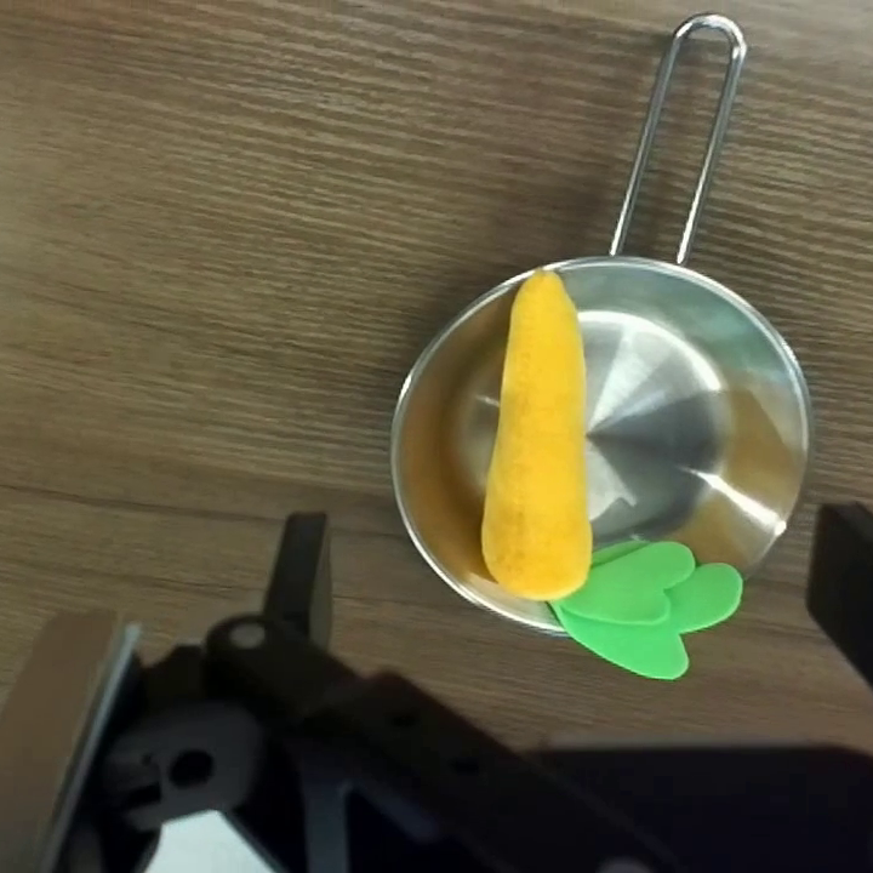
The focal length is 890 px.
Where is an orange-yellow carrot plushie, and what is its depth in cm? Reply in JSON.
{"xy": [536, 531], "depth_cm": 26.5}
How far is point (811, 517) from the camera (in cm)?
33.5
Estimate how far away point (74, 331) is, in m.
0.330
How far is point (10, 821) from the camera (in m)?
0.084
